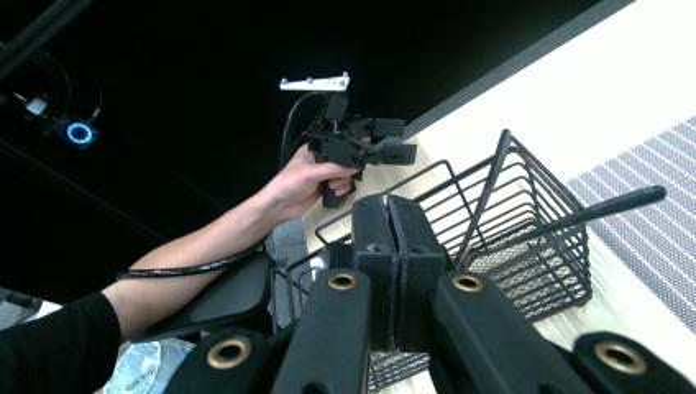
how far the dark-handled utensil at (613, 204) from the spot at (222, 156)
The straight-line distance between the dark-handled utensil at (613, 204) and the spot at (222, 156) is 1.203 m.

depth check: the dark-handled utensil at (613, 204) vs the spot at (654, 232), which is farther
Looking at the dark-handled utensil at (613, 204) and the spot at (654, 232), the one further back is the spot at (654, 232).

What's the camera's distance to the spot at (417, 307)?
Seen from the camera, the spot at (417, 307) lies at a depth of 0.080 m.

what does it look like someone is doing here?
someone seems to be using handheld grippers around a wire basket with dark-handled items in it.

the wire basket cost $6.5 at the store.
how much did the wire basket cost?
the wire basket cost $6.5.

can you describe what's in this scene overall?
a black gripper is in the foreground, with a black wire basket on a pale surface behind it and long dark handles sticking out. a person's arm reaches in from the left, holding another black handheld device. the upper left background is mostly black, with a glowing blue ring in it.

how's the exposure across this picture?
uneven, bright right and very dark upper left

